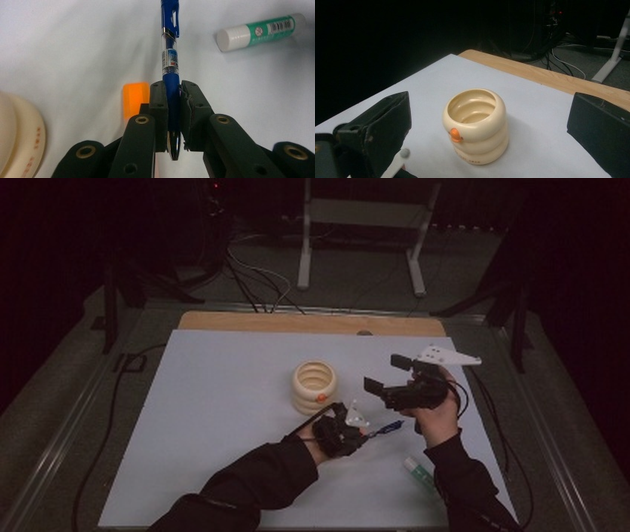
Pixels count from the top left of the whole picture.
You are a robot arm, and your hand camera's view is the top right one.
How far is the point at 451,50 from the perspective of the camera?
1278 millimetres

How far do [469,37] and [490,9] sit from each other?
1.268ft

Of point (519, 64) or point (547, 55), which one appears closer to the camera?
point (519, 64)

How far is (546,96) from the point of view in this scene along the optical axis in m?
0.373

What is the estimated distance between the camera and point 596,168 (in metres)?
0.237

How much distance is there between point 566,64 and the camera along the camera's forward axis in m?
1.538

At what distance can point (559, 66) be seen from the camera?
5.030 ft

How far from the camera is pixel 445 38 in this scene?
119.0 centimetres

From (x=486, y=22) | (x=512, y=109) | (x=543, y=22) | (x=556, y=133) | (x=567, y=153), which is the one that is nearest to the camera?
(x=567, y=153)

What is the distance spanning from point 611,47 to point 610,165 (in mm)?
2055

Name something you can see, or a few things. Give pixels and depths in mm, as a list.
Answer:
- wooden strip (544, 74): 475 mm
- upright cup (476, 124): 222 mm

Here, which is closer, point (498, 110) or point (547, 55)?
point (498, 110)

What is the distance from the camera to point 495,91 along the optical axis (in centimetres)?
42.6

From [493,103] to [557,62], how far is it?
1.562 metres

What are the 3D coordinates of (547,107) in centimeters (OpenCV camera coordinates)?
(16.2, 4.0, 34.9)

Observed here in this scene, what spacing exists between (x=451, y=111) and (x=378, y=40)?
768 mm

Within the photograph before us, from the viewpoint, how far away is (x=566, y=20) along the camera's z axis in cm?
176.2

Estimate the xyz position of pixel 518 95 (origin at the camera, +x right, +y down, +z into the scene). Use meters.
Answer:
(0.114, 0.018, 0.395)
